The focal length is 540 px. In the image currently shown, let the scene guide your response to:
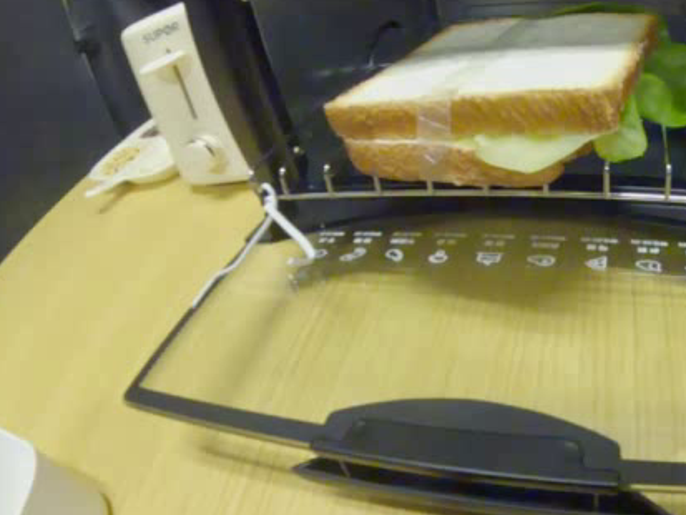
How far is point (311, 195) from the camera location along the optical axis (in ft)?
0.88

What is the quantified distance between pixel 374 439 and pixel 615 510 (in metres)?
0.07

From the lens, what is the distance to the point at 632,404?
0.521 ft

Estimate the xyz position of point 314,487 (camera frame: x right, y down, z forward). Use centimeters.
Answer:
(-1.6, 9.3, 17.9)

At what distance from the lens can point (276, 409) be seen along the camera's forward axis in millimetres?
211

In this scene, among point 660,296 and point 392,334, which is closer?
point 660,296

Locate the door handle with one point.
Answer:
(472, 446)

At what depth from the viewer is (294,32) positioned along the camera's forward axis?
248mm

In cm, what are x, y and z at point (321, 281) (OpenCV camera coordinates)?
(-1.1, 1.3, 26.8)

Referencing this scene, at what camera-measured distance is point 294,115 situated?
268 millimetres

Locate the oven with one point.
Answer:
(605, 55)

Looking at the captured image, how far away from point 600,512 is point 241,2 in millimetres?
266

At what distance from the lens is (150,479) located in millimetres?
200

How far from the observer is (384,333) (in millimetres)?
230

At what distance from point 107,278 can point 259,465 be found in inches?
8.81

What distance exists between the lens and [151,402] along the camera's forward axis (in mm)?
198

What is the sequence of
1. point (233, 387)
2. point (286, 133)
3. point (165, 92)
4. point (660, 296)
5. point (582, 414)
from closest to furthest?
1. point (582, 414)
2. point (660, 296)
3. point (233, 387)
4. point (286, 133)
5. point (165, 92)

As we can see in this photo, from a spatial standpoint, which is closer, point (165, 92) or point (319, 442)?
point (319, 442)

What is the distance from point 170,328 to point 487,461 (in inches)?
8.13

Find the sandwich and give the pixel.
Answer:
(497,105)
